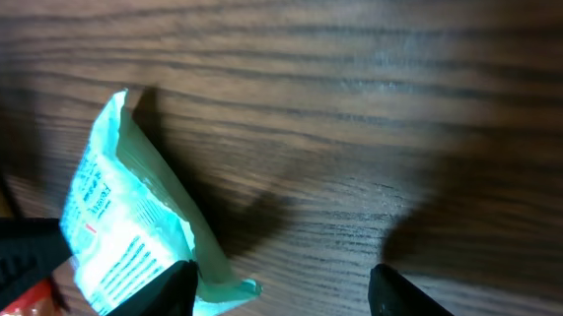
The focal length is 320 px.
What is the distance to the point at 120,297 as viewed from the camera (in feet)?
0.430

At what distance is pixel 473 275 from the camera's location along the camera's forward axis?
0.087 meters

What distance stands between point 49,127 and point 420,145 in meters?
0.160

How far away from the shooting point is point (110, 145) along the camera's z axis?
0.106 metres

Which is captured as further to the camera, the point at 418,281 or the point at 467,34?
the point at 418,281

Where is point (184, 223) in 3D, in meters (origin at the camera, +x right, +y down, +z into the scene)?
(-0.032, 0.022, 0.105)

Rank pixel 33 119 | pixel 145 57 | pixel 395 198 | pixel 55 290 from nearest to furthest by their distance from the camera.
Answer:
1. pixel 395 198
2. pixel 145 57
3. pixel 33 119
4. pixel 55 290

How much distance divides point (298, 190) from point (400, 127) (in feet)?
0.122

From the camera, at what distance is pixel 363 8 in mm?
74

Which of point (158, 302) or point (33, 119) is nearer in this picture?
point (158, 302)

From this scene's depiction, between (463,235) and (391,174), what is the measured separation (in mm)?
25

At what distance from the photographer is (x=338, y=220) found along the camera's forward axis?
99 millimetres

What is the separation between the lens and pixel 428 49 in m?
0.072

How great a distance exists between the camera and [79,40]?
4.71 inches

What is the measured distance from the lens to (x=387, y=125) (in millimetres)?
82

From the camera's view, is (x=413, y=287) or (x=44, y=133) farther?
(x=44, y=133)

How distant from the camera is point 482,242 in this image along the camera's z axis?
0.271ft

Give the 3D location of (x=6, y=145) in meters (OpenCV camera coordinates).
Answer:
(-0.151, -0.007, 0.175)

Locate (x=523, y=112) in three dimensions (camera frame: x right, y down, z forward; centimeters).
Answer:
(5.2, -1.0, 6.8)

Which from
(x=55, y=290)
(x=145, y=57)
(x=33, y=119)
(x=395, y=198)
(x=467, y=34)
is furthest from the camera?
(x=55, y=290)

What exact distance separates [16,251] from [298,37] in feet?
0.520

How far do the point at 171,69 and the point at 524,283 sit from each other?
0.393ft

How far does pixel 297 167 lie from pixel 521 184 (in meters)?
0.057
